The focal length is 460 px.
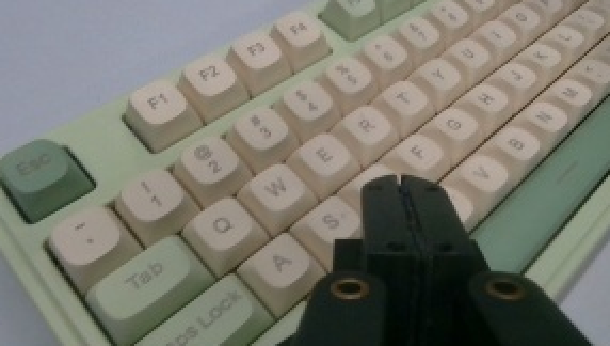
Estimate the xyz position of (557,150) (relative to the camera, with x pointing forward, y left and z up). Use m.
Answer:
(0.154, -0.088, 0.008)

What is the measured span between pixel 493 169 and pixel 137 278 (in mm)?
108

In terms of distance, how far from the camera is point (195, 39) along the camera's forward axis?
0.751ft

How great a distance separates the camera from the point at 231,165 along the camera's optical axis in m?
0.139

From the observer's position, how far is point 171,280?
0.395ft

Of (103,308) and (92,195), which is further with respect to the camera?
(92,195)

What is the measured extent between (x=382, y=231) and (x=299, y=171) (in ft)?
0.229

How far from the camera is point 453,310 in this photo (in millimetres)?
71

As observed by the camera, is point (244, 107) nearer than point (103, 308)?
No

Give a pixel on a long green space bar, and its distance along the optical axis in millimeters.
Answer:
(559,174), 143 millimeters

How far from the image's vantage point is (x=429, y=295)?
7.1cm

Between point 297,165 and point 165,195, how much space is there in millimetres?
39

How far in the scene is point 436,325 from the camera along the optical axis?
7.1cm

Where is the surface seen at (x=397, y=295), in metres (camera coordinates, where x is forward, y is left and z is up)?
(0.072, -0.015, -0.020)

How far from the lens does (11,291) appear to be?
153 millimetres

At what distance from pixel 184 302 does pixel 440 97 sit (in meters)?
0.108

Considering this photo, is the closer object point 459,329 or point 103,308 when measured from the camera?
point 459,329

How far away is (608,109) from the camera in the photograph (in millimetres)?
163
